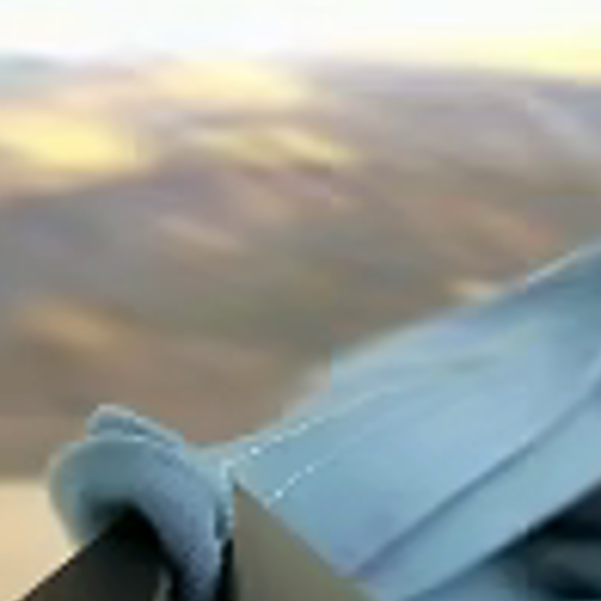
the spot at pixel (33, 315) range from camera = 0.710 m
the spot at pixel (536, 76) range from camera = 0.800 m
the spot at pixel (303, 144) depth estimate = 0.768 m
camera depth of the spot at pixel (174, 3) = 0.804 m
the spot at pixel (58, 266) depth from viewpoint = 0.725 m
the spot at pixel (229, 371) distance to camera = 0.702 m
